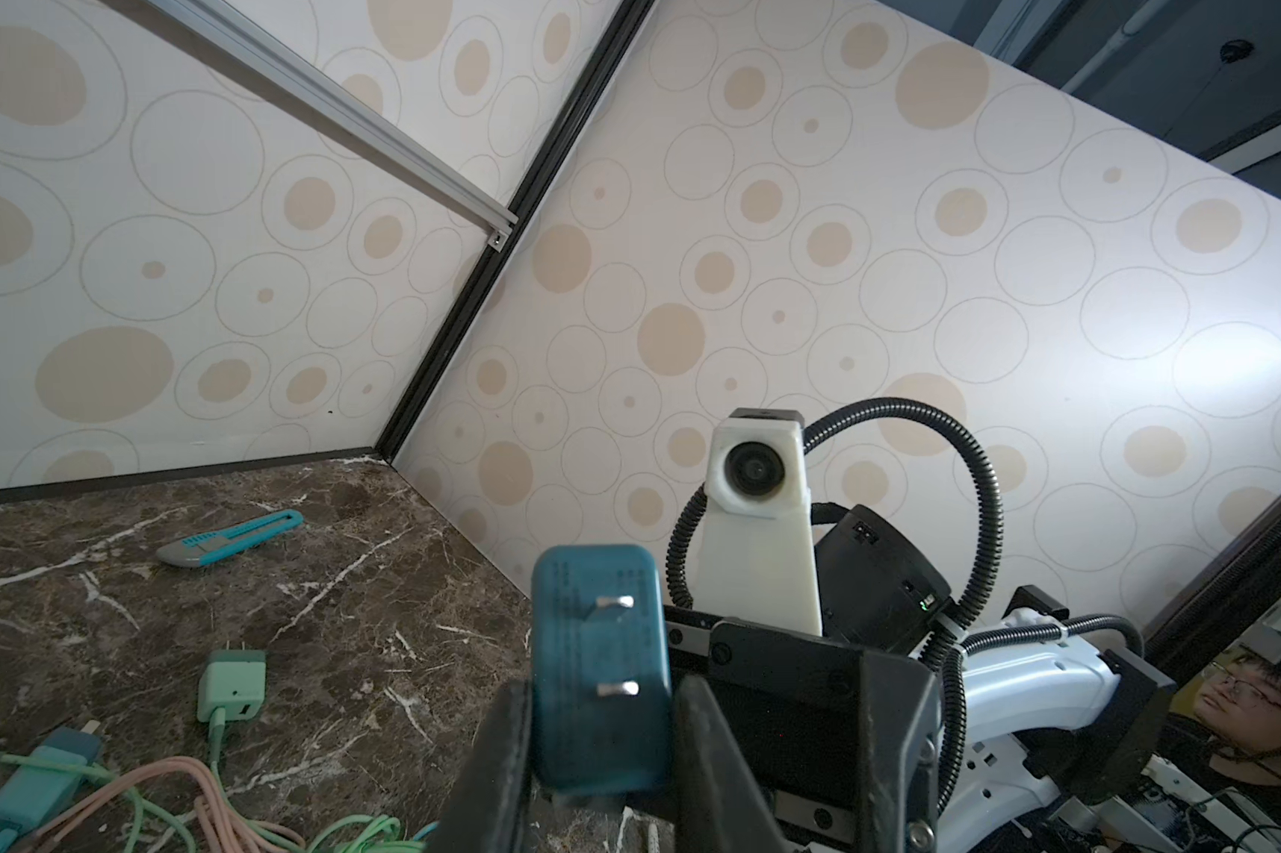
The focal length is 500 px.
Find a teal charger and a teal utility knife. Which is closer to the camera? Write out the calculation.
Teal charger: at (597, 617), depth ≈ 9.7 cm
Teal utility knife: at (204, 548), depth ≈ 49.1 cm
Depths: 9.7 < 49.1
Closer: teal charger
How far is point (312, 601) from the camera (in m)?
0.537
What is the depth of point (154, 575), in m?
0.457
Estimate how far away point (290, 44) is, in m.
0.444
